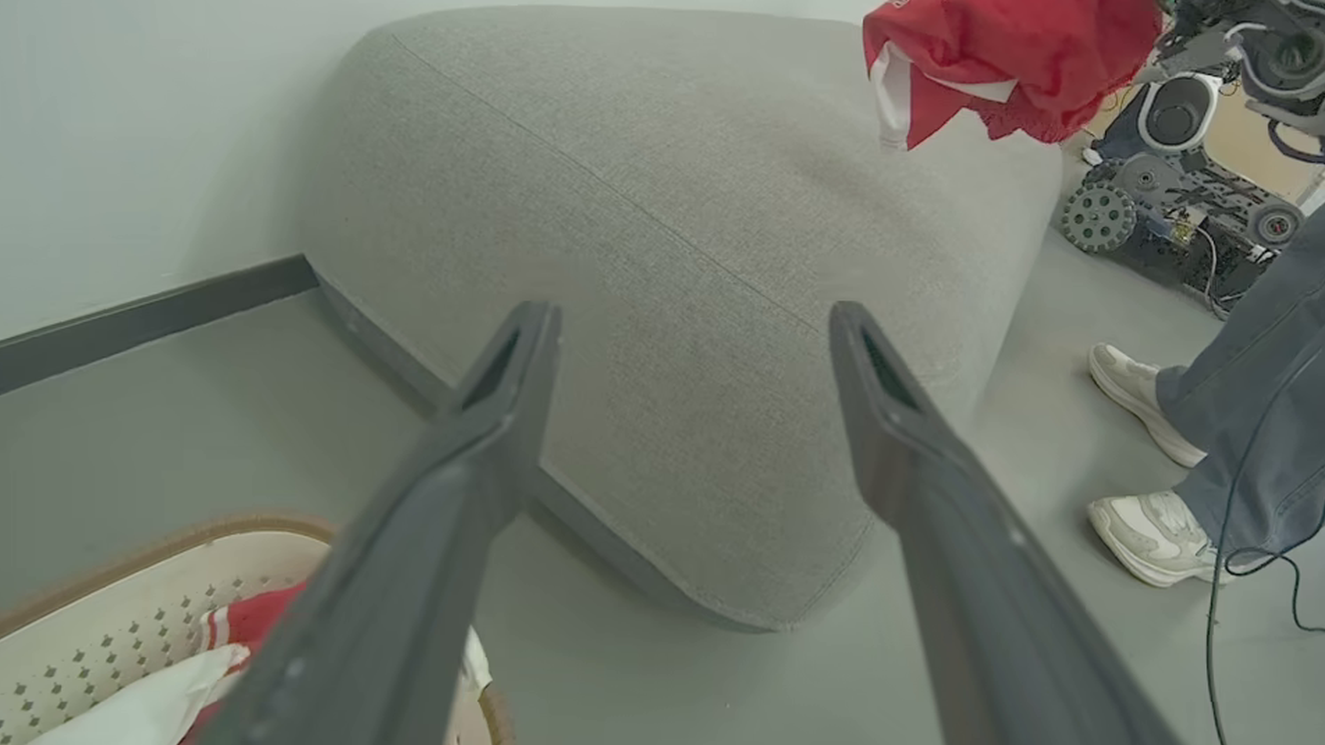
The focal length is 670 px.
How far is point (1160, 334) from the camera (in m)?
1.526
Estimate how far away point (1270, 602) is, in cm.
87.1
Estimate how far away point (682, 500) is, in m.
0.450
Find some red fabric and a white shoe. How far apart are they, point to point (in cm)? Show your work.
Red fabric: at (1027, 11), depth ≈ 35.9 cm
White shoe: at (1151, 534), depth ≈ 80.6 cm
Gap across the image ≈ 58.2 cm
Depth gap = 80.6 − 35.9 = 44.7 cm
Straight-line distance = √(gap across the image² + depth gap²) = √(58.2² + 44.7²) = 73.4 cm
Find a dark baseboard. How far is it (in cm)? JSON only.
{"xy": [156, 314], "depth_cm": 56.8}
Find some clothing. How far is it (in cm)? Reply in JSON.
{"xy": [1300, 318], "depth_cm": 79.7}
